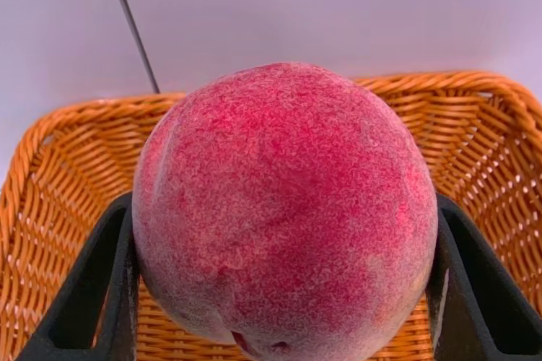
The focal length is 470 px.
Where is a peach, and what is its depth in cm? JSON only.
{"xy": [284, 198], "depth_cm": 8.7}
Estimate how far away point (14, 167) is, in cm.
27.0
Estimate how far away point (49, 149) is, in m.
0.286
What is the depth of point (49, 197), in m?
0.282
